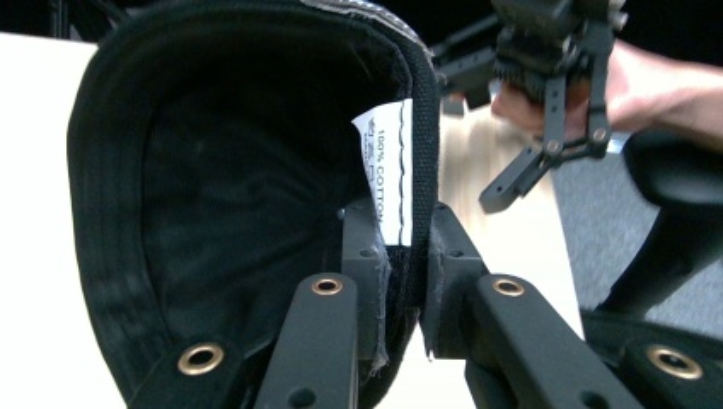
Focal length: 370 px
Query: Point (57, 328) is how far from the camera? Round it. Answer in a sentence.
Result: The camera depth at point (57, 328) is 22cm.
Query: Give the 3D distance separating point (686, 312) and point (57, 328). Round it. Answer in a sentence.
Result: A straight line from point (686, 312) to point (57, 328) would be 135cm long.
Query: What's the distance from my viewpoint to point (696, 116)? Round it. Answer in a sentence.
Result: From the viewpoint of this photo, point (696, 116) is 26cm away.
